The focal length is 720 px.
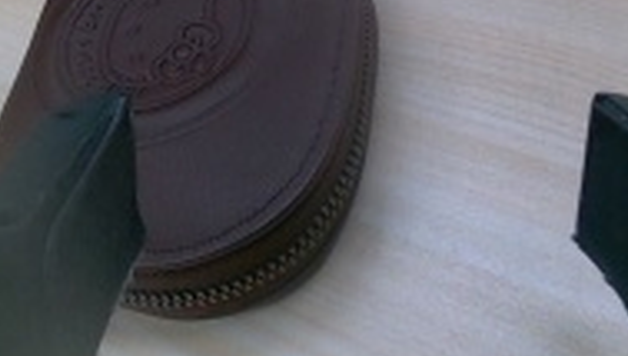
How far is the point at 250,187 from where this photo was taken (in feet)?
0.448

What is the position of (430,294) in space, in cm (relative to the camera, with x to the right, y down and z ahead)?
(2.3, 2.3, 14.9)

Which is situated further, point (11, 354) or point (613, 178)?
point (613, 178)

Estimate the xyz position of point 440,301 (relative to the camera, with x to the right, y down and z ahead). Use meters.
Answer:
(0.025, 0.024, 0.148)

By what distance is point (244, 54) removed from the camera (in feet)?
0.500

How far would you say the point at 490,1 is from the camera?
17.7 centimetres

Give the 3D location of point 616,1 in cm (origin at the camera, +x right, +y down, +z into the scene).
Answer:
(7.1, -4.2, 16.8)

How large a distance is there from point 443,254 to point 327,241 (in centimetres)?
2.4

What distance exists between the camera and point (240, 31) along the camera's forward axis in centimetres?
15.6

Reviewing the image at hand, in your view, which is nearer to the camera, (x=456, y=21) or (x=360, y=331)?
(x=360, y=331)

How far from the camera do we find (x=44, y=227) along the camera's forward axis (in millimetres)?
71

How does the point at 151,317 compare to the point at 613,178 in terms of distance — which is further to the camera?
the point at 151,317

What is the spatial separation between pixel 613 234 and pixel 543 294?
0.050 m

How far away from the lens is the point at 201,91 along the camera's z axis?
0.495 ft

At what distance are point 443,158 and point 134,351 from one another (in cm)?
7.9

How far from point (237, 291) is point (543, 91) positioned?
0.081 metres

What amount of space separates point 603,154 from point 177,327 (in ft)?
0.321

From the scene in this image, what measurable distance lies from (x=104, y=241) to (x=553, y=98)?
111mm

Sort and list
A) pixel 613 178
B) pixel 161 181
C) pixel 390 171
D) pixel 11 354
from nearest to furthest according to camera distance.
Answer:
1. pixel 11 354
2. pixel 613 178
3. pixel 161 181
4. pixel 390 171

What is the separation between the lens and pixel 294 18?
155 millimetres

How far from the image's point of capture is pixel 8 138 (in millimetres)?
162

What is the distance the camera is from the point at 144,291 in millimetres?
142

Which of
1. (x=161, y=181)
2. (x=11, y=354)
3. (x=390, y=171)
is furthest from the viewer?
(x=390, y=171)
